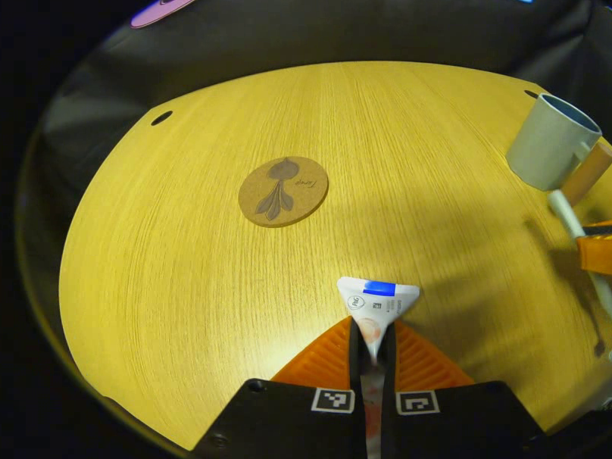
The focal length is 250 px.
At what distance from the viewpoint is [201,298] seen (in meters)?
0.180

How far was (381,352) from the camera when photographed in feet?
0.352

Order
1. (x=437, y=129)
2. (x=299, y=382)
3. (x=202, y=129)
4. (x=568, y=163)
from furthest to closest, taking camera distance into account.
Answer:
(x=202, y=129) → (x=437, y=129) → (x=568, y=163) → (x=299, y=382)

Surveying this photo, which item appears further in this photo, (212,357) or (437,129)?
(437,129)

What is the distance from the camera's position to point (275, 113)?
30.9 centimetres

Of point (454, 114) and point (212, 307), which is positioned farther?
point (454, 114)

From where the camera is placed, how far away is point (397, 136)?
240 millimetres

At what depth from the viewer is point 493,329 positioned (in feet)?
0.391

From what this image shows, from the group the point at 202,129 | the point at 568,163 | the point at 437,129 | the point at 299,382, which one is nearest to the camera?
the point at 299,382

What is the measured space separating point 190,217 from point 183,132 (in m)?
0.214

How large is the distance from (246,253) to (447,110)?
0.330 metres

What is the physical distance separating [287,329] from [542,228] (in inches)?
9.68

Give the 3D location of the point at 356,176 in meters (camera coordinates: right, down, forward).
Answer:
(0.045, -0.055, 0.215)

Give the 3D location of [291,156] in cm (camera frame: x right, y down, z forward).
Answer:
(-1.8, -8.5, 24.3)

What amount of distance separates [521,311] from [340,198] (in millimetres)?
186

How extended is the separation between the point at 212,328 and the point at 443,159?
0.277 m

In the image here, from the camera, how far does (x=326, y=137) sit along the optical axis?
0.841ft

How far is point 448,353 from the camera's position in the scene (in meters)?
0.121

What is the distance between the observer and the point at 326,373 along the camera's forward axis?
86 millimetres

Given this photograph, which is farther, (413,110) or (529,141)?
(413,110)

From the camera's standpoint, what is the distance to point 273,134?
0.277 meters

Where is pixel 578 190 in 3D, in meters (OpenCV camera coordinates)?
(0.233, -0.041, 0.107)

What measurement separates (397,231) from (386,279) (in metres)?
0.045
